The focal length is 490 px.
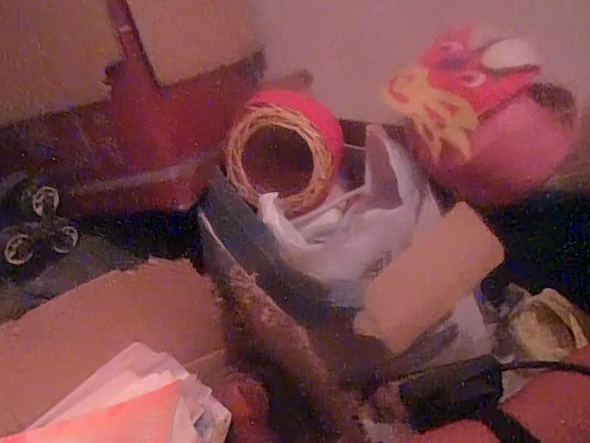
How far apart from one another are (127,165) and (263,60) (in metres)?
0.23

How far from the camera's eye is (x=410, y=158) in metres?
0.54

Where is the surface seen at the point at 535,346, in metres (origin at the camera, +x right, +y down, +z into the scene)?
(0.345, 0.179, 0.703)

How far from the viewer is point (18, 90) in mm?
579

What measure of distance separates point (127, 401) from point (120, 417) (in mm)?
29

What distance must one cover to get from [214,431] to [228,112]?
0.32 m

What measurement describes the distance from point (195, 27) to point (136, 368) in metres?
0.46

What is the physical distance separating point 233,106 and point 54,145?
0.24 meters

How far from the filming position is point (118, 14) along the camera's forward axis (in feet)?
1.63

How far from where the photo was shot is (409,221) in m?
0.52

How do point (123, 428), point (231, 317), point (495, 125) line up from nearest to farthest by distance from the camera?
1. point (495, 125)
2. point (123, 428)
3. point (231, 317)

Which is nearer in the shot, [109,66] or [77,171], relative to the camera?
[109,66]

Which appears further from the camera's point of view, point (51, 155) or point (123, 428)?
point (51, 155)

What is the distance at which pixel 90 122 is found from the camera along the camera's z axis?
564 mm

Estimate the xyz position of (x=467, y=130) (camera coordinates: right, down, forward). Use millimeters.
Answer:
(175, -92, 493)

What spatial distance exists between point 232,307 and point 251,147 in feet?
0.64

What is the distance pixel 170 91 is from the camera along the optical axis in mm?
541

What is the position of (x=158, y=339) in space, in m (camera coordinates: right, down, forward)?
(-0.168, 0.145, 0.600)

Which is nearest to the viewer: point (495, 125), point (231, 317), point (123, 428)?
point (495, 125)

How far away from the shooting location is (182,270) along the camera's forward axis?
563 millimetres

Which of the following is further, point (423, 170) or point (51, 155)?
point (51, 155)

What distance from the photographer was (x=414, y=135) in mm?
526

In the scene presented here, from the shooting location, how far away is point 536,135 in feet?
1.67
